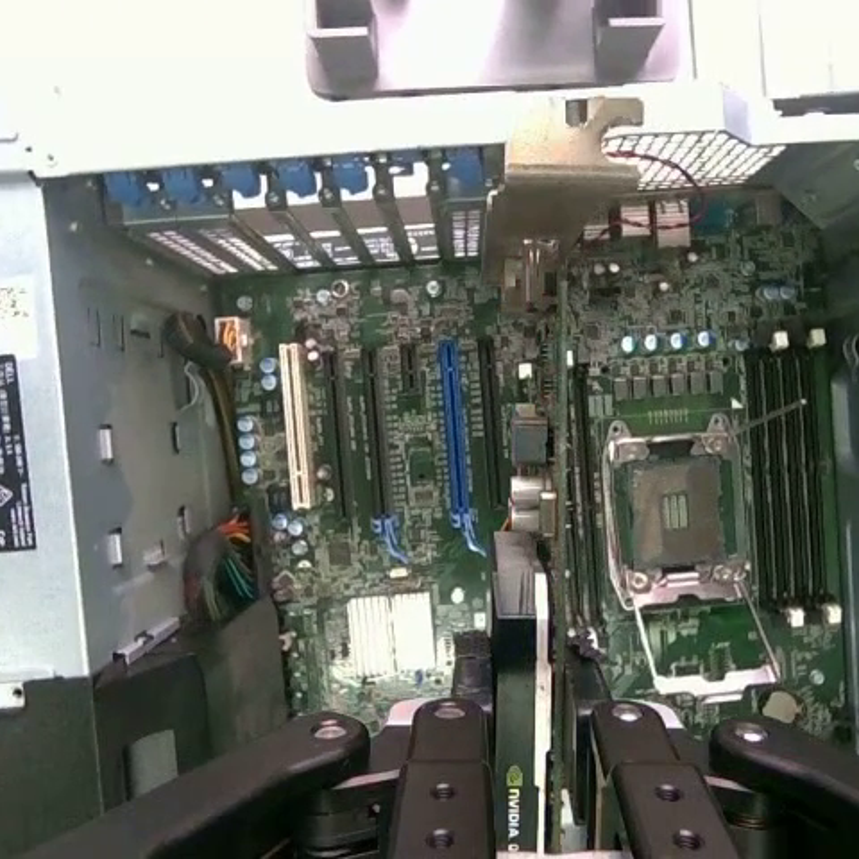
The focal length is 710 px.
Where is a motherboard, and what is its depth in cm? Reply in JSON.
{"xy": [396, 401], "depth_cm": 37.7}
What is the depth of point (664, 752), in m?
0.095
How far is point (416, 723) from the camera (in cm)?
10.2
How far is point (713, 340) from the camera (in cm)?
38.1
